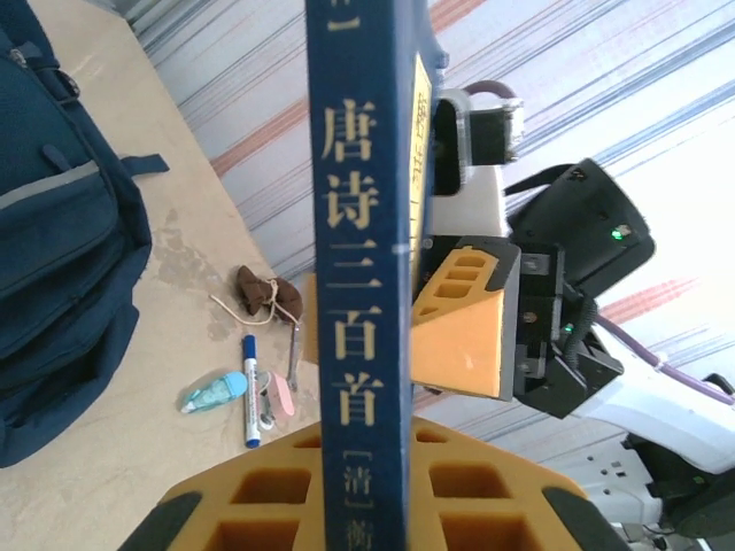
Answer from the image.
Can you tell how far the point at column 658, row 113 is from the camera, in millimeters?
595 mm

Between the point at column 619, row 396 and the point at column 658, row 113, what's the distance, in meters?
0.472 m

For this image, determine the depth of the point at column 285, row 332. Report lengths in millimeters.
637 mm

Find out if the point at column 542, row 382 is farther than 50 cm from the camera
No

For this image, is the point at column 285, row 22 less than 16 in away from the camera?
No

